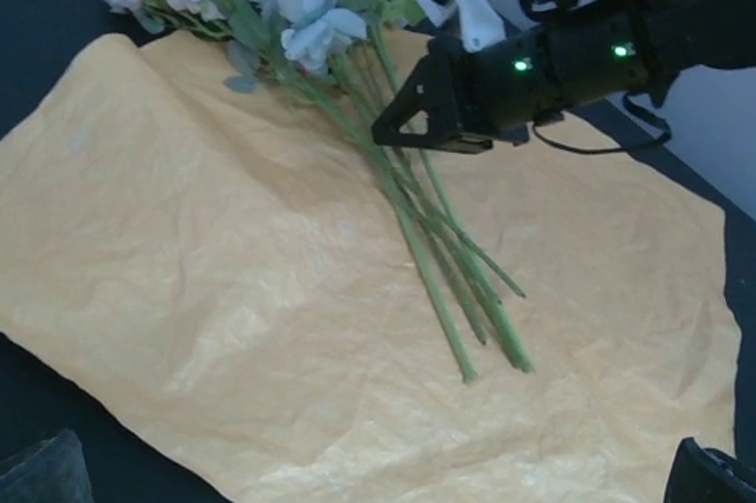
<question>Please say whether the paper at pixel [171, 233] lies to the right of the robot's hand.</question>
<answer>No.</answer>
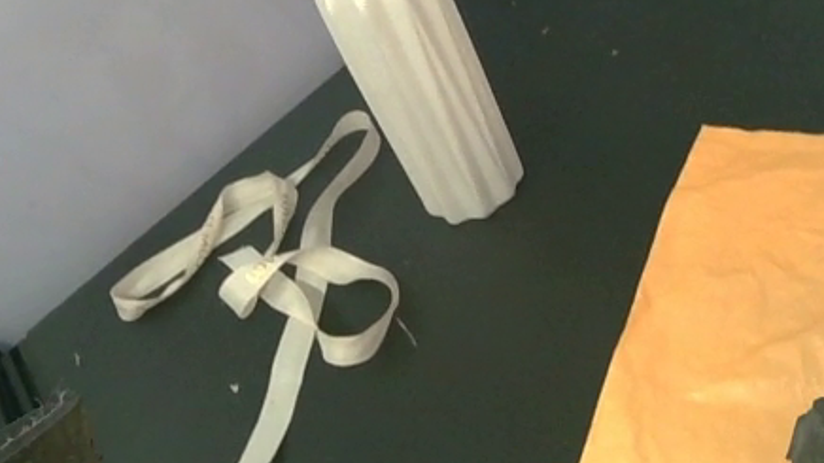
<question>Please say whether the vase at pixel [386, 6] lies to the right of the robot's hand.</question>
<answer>No.</answer>
